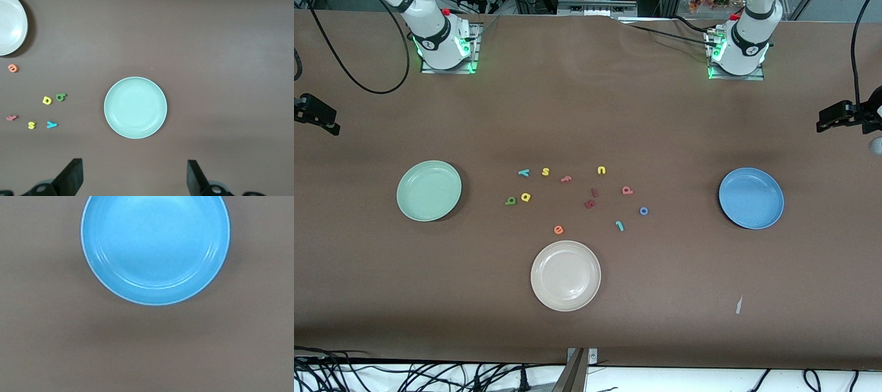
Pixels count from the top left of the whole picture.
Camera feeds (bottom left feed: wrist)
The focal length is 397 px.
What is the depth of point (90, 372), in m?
0.606
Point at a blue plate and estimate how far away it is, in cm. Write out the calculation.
Location: (156, 231)
Endpoints: (81, 232), (230, 232)
Apparent size = 230 - 81 = 149 px
True size ≈ 19.6 cm
Distance from the camera = focal length · true size / apparent size = 397 · 19.6 / 149 = 52.2 cm
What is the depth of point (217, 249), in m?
0.539
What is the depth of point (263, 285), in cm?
57.3
